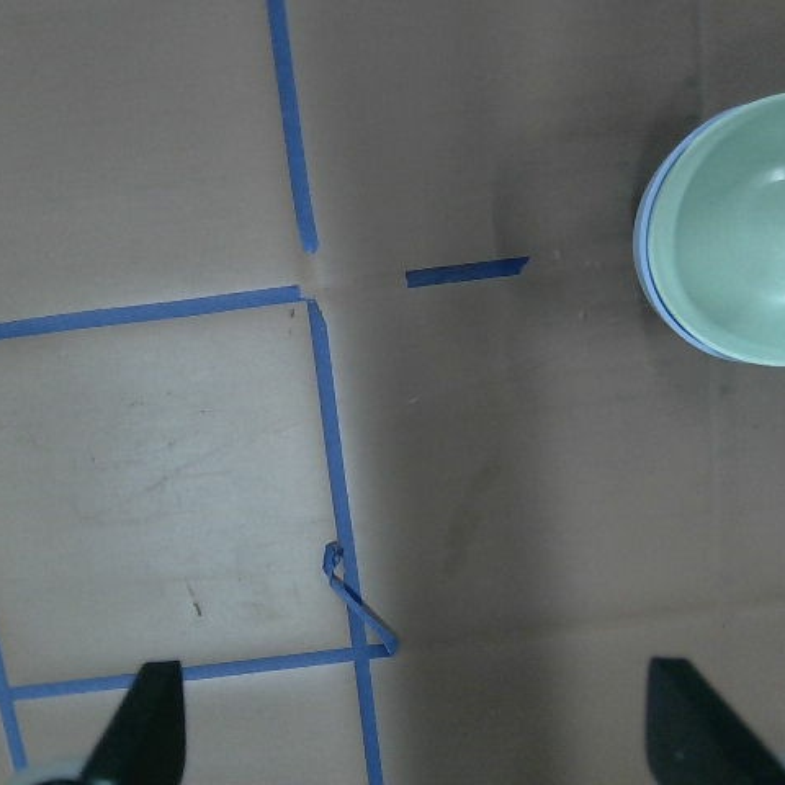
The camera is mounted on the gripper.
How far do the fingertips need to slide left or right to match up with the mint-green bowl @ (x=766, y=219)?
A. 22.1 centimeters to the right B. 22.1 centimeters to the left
A. 22.1 centimeters to the right
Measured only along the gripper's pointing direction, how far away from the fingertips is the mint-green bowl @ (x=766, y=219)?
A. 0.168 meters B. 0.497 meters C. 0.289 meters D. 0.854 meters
C. 0.289 meters
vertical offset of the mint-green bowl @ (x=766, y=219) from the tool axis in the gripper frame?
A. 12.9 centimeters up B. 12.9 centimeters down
A. 12.9 centimeters up
